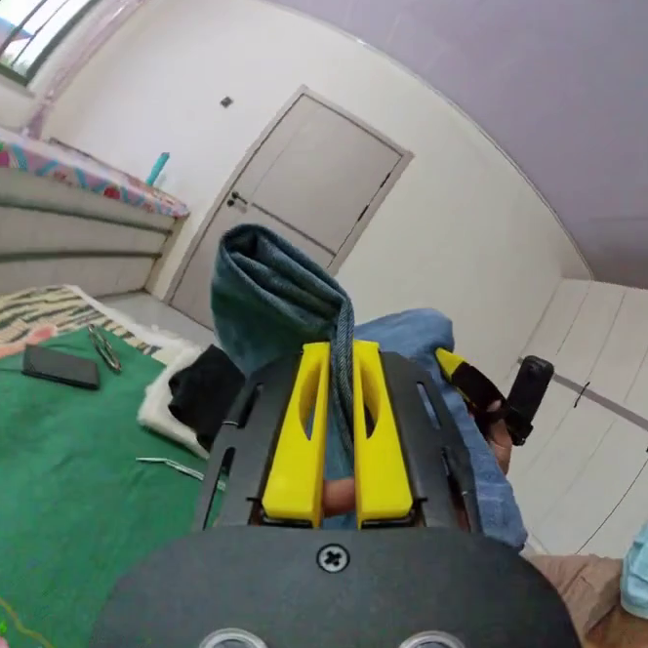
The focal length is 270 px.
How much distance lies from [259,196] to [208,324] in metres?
1.17

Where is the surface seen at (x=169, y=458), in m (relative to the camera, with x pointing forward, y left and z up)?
(0.424, 0.289, -0.238)

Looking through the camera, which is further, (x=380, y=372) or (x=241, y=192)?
(x=241, y=192)

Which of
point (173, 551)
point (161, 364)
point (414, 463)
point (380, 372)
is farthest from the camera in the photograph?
point (161, 364)

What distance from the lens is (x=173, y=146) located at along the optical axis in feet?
6.44

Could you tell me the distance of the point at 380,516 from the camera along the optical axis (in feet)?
0.19

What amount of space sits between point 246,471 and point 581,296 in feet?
12.05

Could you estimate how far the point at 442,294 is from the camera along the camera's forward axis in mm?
2422

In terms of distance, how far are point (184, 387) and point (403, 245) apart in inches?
85.99

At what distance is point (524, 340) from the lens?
8.494 ft

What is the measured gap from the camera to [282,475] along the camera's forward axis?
6.7 cm

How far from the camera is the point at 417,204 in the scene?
223.5cm

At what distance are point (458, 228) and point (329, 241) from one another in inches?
47.47

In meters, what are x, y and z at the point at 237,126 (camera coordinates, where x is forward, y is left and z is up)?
(1.993, 0.758, 1.708)

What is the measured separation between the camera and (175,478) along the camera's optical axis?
39.0 cm

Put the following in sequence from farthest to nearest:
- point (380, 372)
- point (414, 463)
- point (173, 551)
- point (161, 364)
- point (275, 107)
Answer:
1. point (275, 107)
2. point (161, 364)
3. point (380, 372)
4. point (414, 463)
5. point (173, 551)

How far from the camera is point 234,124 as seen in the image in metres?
1.99

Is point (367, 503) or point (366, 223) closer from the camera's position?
point (367, 503)

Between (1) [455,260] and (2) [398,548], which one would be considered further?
(1) [455,260]

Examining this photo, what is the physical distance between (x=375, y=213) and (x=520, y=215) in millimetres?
1609

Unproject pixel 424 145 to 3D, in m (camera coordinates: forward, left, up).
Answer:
(2.110, -0.867, 1.626)

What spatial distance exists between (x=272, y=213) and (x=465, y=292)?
1.89 m

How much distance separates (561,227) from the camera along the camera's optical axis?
2357 millimetres
